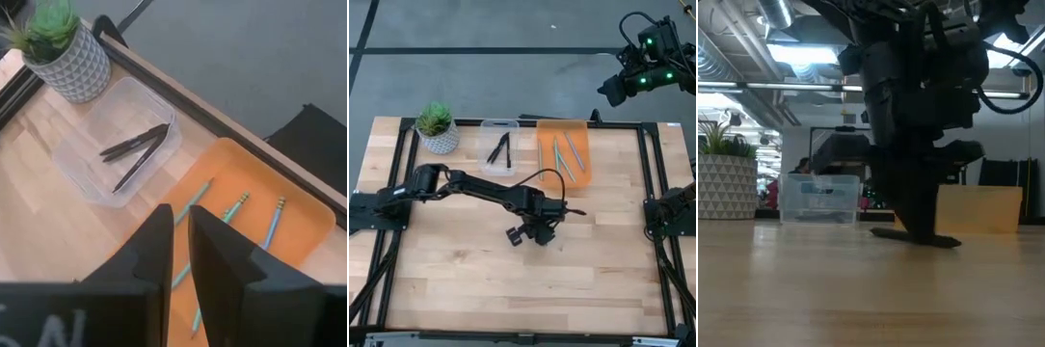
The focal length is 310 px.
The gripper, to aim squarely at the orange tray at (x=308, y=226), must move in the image down.
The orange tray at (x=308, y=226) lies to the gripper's right.
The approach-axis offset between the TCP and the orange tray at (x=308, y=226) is twenty-seven centimetres.
